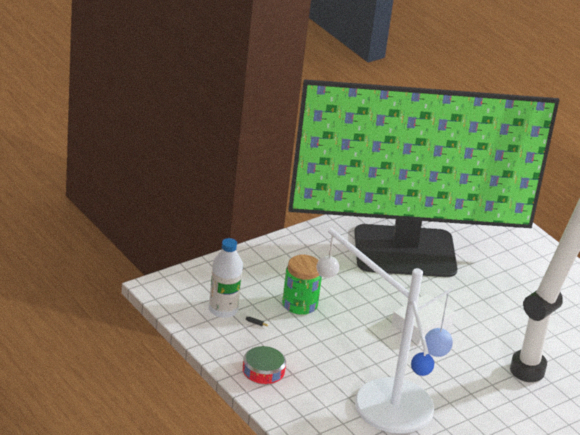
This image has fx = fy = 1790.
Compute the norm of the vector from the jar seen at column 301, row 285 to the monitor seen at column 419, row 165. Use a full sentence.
The jar seen at column 301, row 285 and the monitor seen at column 419, row 165 are 0.38 m apart.
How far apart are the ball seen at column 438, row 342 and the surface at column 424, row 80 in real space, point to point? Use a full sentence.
The ball seen at column 438, row 342 and the surface at column 424, row 80 sit about 2.96 m from each other.
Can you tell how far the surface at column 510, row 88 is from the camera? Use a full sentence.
The z-distance from the camera to the surface at column 510, row 88 is 6.31 m.
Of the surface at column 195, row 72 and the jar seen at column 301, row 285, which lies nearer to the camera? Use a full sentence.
Weighing the surface at column 195, row 72 against the jar seen at column 301, row 285 for camera distance, the nearer is the jar seen at column 301, row 285.
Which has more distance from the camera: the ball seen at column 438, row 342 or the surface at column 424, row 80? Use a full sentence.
Comparing the surface at column 424, row 80 with the ball seen at column 438, row 342, the object at greater depth is the surface at column 424, row 80.
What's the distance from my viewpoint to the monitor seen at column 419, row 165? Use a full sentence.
In this image, the depth of the monitor seen at column 419, row 165 is roughly 3.79 m.
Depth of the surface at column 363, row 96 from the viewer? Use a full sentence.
The camera is separated from the surface at column 363, row 96 by 3.69 m.
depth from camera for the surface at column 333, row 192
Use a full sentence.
The camera sees the surface at column 333, row 192 at a depth of 3.82 m.
